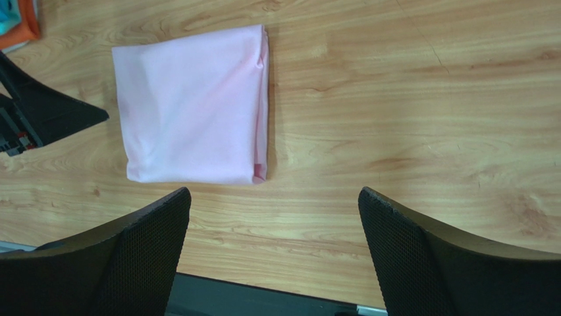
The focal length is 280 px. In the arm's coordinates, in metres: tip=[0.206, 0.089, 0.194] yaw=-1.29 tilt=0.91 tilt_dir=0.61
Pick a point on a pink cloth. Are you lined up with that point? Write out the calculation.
Pink cloth: pixel (193, 78)
Spot straight below the gripper: (341, 165)
Error right in the image ≈ -0.180 m
Error up in the image ≈ 0.109 m
Image right, in the arm's axes = (cos(yaw), sin(yaw)) = (cos(-1.29), sin(-1.29)) = (0.277, -0.961)
Image up, in the arm's axes = (-sin(yaw), cos(yaw)) = (0.961, 0.277)
Move = error right * image right + error up * image up = -0.180 * (0.277, -0.961) + 0.109 * (0.961, 0.277) = (0.055, 0.203) m
Goal = tip + move = (0.206, 0.089) + (0.055, 0.203) = (0.261, 0.292) m
Length of the move = sqrt(0.055^2 + 0.203^2) = 0.210 m
Lined up (within 0.02 m)? 0.210 >= 0.02, so no
